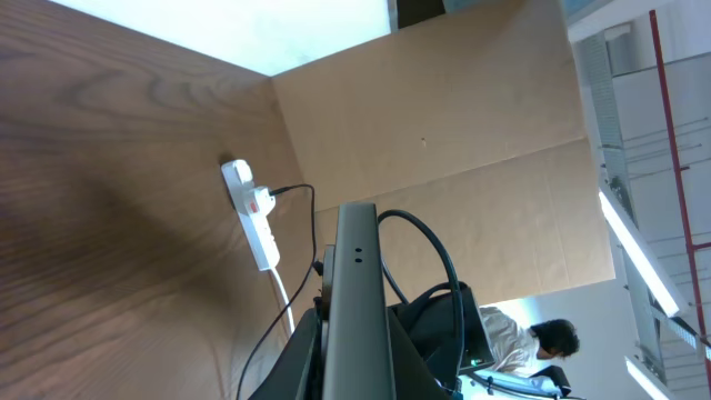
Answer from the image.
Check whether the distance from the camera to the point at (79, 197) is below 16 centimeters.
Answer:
No
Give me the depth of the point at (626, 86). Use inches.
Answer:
About 109.5 inches.
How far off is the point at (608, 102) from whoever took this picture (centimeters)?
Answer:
Estimated at 293.1 centimeters.
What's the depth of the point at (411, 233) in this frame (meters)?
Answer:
About 1.049 meters.
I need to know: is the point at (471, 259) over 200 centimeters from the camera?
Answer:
No
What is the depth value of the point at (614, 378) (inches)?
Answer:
The camera is 144.4 inches from the point at (614, 378).
